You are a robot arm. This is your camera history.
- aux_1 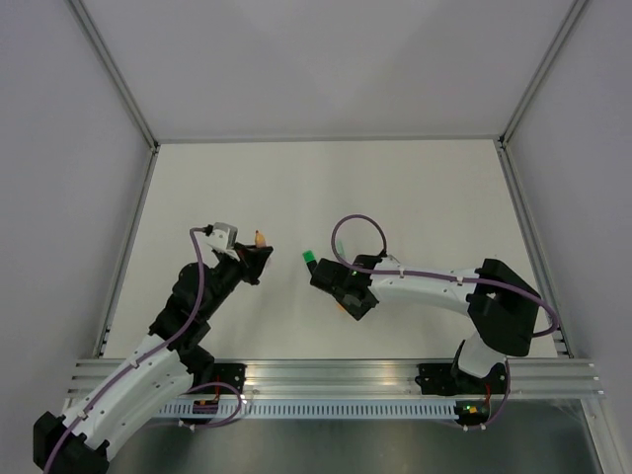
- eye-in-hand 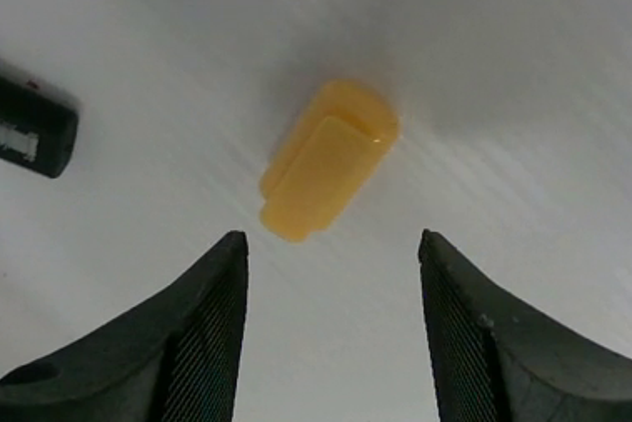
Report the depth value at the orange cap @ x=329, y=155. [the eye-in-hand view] 16.8 cm
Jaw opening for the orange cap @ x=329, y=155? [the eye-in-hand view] 2.4 cm
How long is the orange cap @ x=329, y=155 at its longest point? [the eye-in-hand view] 4.7 cm
